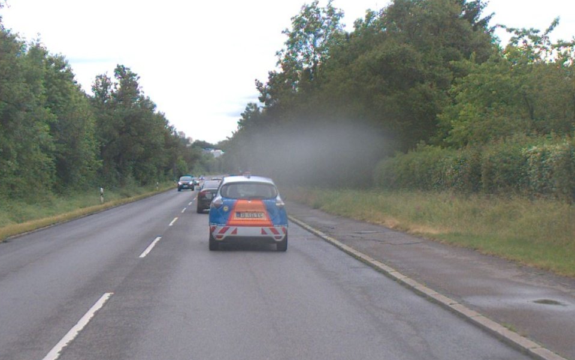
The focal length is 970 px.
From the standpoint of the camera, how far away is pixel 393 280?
48.2 feet

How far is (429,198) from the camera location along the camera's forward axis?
3586 cm

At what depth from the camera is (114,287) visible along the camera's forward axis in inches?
527

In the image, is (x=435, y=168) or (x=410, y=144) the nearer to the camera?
(x=435, y=168)

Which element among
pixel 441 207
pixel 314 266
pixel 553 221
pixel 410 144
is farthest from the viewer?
pixel 410 144

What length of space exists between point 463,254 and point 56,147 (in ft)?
143

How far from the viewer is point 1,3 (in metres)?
37.9

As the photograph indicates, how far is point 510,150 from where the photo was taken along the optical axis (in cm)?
2820

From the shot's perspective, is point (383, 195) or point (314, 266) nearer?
point (314, 266)

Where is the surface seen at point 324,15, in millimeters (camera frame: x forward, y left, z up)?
(76765, -2950, 12386)

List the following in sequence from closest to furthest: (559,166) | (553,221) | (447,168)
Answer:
(553,221), (559,166), (447,168)

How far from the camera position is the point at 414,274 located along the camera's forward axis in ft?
49.3

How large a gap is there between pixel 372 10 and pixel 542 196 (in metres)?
40.0

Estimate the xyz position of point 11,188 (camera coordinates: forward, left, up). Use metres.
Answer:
(45.45, 13.13, -0.38)

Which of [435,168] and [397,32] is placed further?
[397,32]

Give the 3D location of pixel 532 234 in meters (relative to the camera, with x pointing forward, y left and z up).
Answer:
(22.47, -5.60, -1.19)

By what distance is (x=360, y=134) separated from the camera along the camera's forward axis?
169ft

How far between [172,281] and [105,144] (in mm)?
62204

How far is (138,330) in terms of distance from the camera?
378 inches

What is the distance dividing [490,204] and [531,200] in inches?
96.0

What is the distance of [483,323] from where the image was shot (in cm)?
1041

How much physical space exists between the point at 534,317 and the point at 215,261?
27.3 ft

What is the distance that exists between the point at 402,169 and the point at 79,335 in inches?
1367
